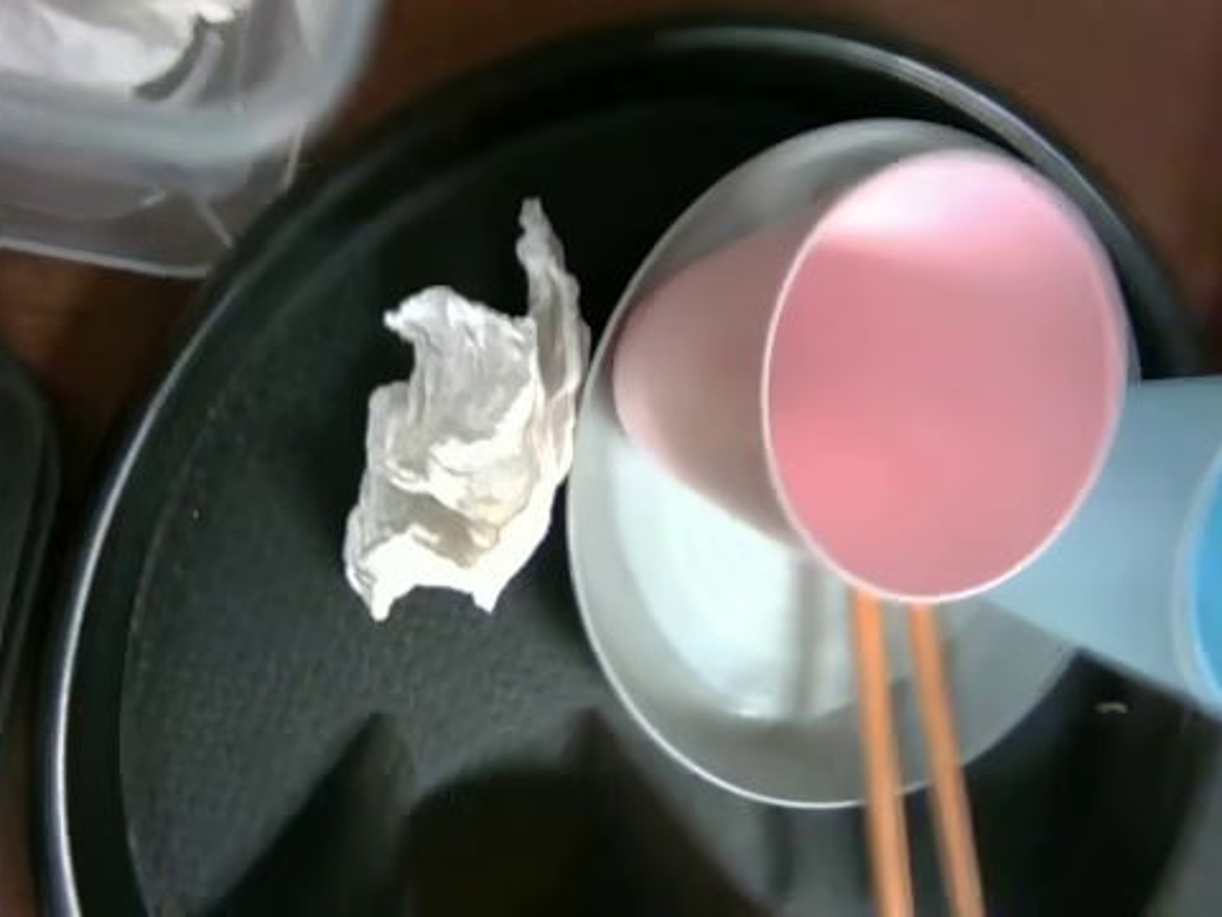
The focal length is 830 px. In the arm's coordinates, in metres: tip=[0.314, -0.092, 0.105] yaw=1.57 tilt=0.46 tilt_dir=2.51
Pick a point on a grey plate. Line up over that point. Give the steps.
Grey plate: at (714, 612)
Spot straight below the gripper: (370, 574)
Offset right in the picture ≈ 0.101 m
Offset up in the picture ≈ -0.022 m
Picture right, in the arm's axes = (cos(yaw), sin(yaw)) = (cos(1.57), sin(1.57)) = (0.001, 1.000)
Picture up, in the arm's axes = (-sin(yaw), cos(yaw)) = (-1.000, 0.001)
Move = offset right · picture right + offset up · picture up = 0.101 · (0.001, 1.000) + (-0.022) · (-1.000, 0.001) = (0.022, 0.101) m
New position = tip + move = (0.314, -0.092) + (0.022, 0.101) = (0.336, 0.009) m
Length of the move = √(0.022² + 0.101²) = 0.103 m
Already lined up (within 0.02 m)? 0.103 ≥ 0.02, so no
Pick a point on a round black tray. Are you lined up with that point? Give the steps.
Round black tray: at (227, 666)
Spot straight below the gripper: (370, 574)
Offset right in the picture ≈ -0.032 m
Offset up in the picture ≈ -0.027 m
Picture right, in the arm's axes = (cos(yaw), sin(yaw)) = (cos(1.57), sin(1.57)) = (0.001, 1.000)
Picture up, in the arm's axes = (-sin(yaw), cos(yaw)) = (-1.000, 0.001)
Move = offset right · picture right + offset up · picture up = -0.032 · (0.001, 1.000) + (-0.027) · (-1.000, 0.001) = (0.027, -0.032) m
New position = tip + move = (0.314, -0.092) + (0.027, -0.032) = (0.341, -0.124) m
Length of the move = √(0.027² + (-0.032)²) = 0.042 m
Lined up (within 0.02 m)? 0.042 ≥ 0.02, so no
